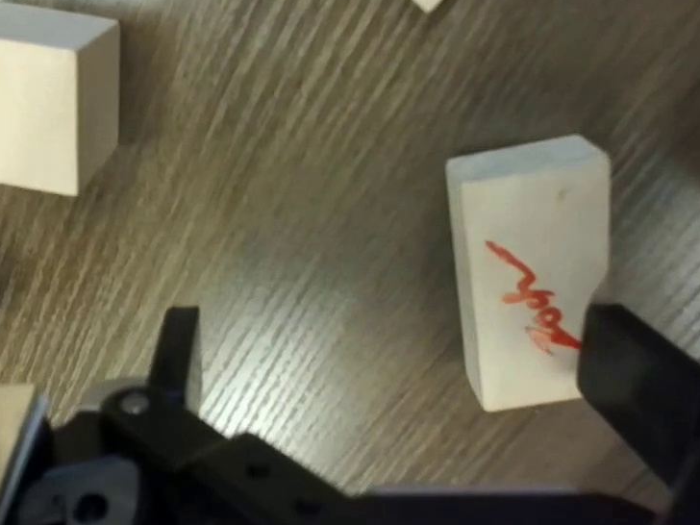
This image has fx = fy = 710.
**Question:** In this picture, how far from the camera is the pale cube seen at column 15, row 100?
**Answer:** Its depth is about 13.0 centimetres.

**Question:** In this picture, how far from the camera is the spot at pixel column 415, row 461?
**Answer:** Its depth is about 20.9 centimetres.

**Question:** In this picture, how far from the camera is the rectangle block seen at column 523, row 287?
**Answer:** Its depth is about 15.6 centimetres.

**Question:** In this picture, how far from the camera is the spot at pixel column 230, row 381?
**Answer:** Its depth is about 19.9 centimetres.

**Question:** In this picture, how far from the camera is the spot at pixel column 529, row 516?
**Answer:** Its depth is about 9.4 centimetres.

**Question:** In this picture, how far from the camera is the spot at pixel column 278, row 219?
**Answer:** Its depth is about 17.2 centimetres.

